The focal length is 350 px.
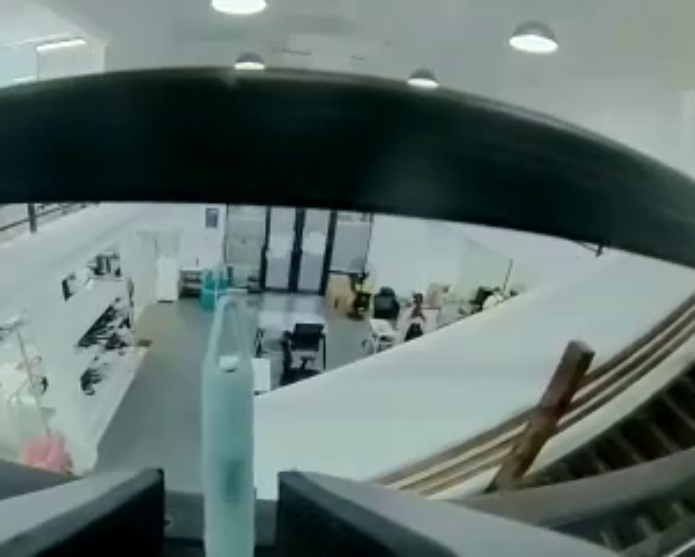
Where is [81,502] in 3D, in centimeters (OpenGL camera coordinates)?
(-5.6, -5.2, -5.4)

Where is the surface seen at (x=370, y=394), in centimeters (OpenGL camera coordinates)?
(14.4, -61.9, -190.7)

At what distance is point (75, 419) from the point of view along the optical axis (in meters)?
2.695

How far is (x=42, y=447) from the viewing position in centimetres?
246.5

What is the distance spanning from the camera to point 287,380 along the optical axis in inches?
174.86

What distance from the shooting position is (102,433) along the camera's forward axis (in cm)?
320.7

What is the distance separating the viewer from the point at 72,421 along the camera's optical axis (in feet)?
8.835

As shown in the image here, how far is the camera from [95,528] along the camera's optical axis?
0.050m

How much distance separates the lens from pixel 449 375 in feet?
6.695

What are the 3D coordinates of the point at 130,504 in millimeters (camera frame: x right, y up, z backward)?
(-49, -57, -63)

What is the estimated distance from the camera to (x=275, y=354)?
15.619 ft

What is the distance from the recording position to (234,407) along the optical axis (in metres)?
0.081
